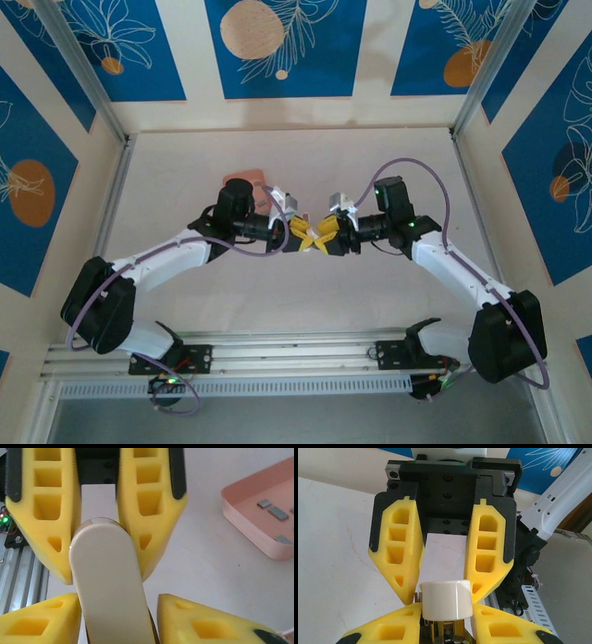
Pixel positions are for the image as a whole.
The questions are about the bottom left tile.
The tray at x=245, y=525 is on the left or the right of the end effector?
That's right.
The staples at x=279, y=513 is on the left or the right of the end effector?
That's right.
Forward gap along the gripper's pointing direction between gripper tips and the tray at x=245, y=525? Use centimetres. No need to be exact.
Approximately 21 cm.
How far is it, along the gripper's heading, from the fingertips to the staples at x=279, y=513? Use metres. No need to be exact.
About 0.24 m along the axis.
